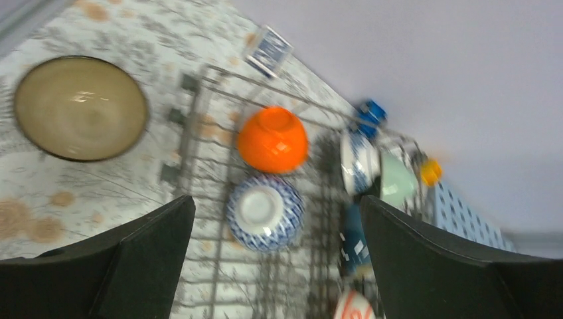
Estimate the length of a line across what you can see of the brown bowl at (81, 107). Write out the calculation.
Real span ~ 12.5 cm
Opposite edges: (81, 56), (81, 160)
Span in pixels = 160 - 56 = 104 px
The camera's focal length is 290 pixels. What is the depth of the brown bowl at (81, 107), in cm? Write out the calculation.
Distance = focal length * real span / span in pixels = 290 * 12.5 / 104 = 34.9 cm
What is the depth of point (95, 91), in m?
0.351
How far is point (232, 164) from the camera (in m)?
0.462
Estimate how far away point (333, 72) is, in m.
0.591
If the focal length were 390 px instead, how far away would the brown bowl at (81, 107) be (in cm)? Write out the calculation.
Distance = focal length * real span / span in pixels = 390 * 12.5 / 104 = 46.9 cm
